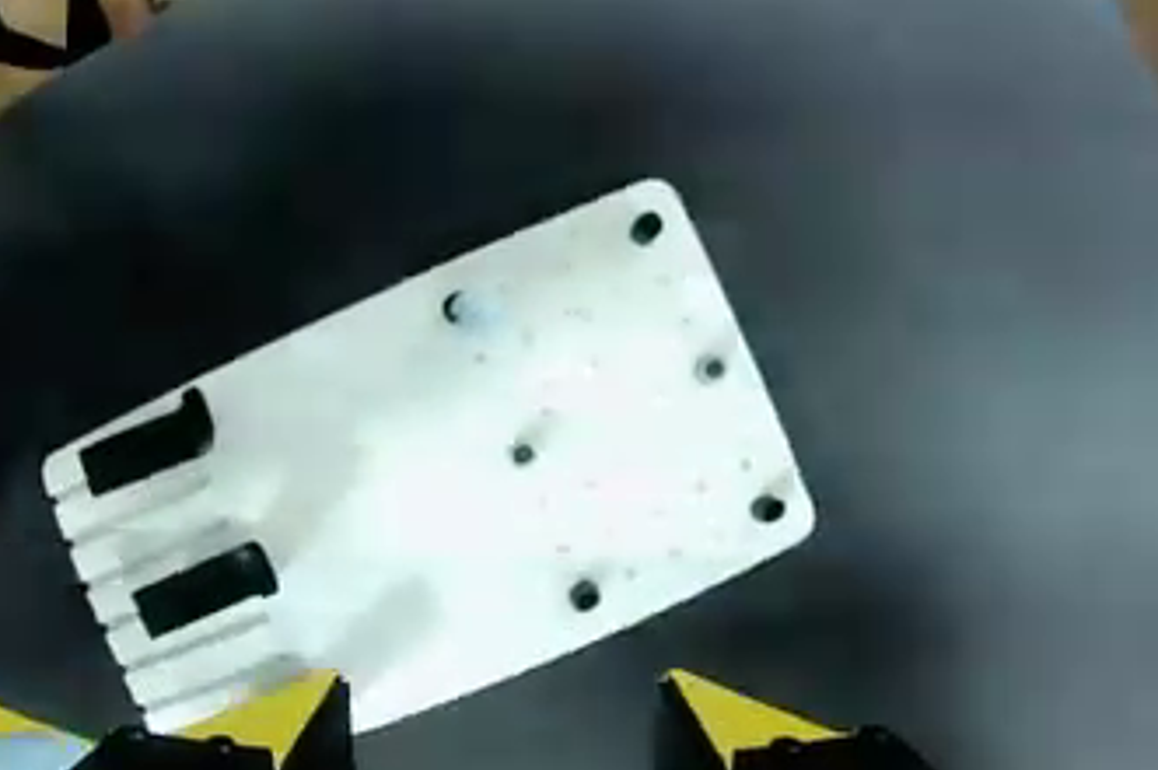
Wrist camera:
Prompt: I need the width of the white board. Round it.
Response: ~6 in.

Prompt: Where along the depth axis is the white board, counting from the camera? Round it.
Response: ~11 in.

